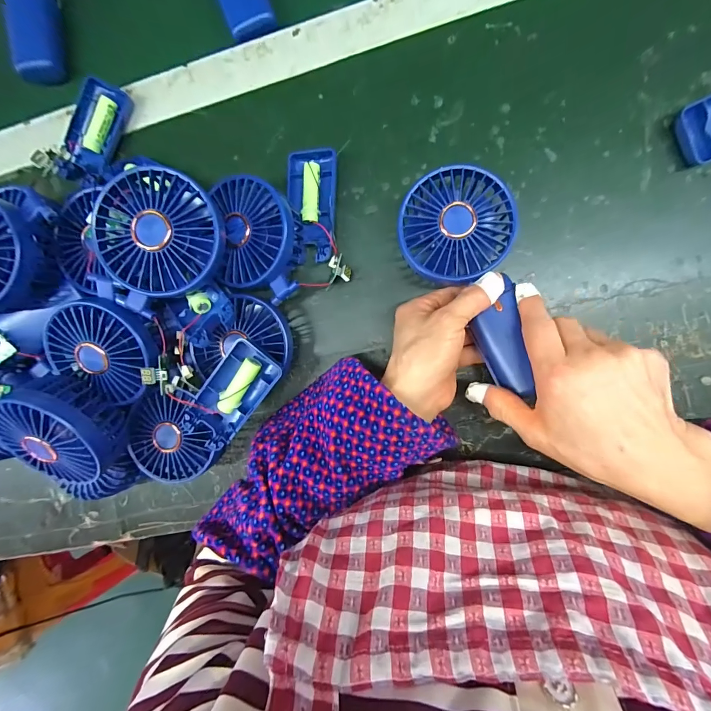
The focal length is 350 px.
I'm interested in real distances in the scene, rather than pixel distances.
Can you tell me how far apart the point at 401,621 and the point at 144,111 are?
45.4 centimetres

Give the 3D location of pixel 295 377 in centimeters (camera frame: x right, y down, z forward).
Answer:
(-5.8, 2.2, 33.6)

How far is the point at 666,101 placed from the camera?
0.279m

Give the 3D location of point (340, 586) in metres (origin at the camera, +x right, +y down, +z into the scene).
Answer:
(-0.008, 0.119, 0.180)

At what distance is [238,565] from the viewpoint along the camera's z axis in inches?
9.65

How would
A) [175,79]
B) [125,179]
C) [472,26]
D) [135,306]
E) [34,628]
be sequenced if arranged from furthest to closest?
1. [34,628]
2. [175,79]
3. [472,26]
4. [135,306]
5. [125,179]

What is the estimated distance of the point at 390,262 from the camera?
31.7cm

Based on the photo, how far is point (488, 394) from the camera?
255 millimetres

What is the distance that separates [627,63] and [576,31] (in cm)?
4.9

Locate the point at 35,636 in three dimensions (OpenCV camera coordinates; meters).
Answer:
(-0.591, 0.520, 0.647)

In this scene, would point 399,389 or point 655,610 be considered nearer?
point 655,610

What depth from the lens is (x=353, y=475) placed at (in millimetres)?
255

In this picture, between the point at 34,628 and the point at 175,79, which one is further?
the point at 34,628

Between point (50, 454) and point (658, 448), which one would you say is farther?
point (50, 454)

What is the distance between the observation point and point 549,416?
21.8 centimetres

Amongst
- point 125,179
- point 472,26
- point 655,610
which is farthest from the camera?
point 472,26

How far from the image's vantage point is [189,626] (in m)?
0.214

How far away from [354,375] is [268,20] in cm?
33.2

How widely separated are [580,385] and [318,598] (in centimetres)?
18.4

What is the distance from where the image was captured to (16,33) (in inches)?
13.02

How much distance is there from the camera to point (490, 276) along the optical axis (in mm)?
256

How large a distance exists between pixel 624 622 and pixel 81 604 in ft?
3.383

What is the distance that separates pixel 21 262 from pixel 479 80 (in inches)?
15.22
